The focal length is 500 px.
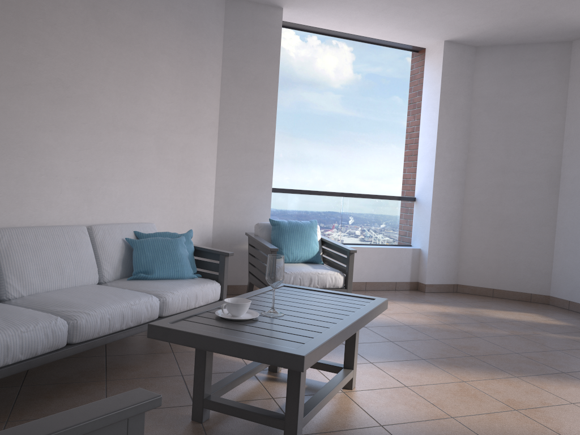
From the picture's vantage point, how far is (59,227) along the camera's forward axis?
3060 mm

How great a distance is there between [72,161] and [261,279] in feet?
5.97

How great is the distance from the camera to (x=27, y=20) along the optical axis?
297 centimetres

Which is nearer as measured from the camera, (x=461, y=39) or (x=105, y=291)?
(x=105, y=291)

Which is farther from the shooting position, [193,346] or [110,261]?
[110,261]

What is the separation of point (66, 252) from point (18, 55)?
46.8 inches

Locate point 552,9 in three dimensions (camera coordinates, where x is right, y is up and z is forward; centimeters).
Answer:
(243, 192, 465)

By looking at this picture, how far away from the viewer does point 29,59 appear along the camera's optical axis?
2995 mm

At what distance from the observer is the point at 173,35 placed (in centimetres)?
417

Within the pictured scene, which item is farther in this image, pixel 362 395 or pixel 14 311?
pixel 362 395

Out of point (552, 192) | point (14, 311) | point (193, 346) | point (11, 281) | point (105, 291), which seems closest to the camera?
point (193, 346)

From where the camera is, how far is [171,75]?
419 cm

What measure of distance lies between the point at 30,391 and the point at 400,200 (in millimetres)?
4544

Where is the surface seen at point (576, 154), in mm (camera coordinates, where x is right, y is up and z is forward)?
(3056, 668, 5361)

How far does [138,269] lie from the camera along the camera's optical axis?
335 cm

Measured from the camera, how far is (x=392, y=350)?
11.6ft

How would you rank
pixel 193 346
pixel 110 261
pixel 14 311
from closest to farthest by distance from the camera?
pixel 193 346 → pixel 14 311 → pixel 110 261

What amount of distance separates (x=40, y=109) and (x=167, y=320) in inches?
69.5

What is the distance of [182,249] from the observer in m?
3.57

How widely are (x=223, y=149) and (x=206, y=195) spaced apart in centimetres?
49

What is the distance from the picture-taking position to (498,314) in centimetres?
491

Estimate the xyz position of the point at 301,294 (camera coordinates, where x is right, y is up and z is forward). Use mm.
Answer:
(65, -449, 2936)

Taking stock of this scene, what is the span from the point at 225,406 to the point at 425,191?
434 centimetres
